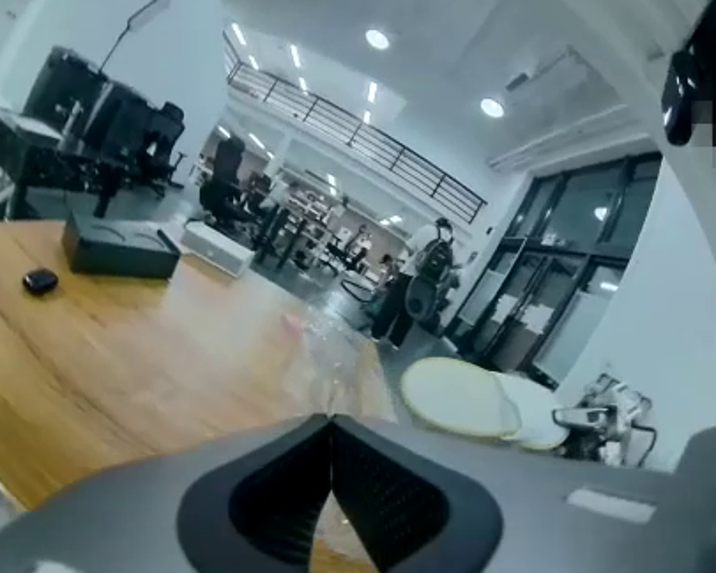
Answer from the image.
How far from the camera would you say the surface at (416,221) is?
19.9 feet
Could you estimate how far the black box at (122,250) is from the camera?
1.4 feet
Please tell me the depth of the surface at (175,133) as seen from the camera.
7.8 feet
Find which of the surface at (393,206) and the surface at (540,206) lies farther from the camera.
The surface at (393,206)
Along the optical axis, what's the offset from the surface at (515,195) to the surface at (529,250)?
-2.4 feet
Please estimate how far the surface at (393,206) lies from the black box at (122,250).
19.5 feet
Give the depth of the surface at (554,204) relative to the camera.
14.3 feet
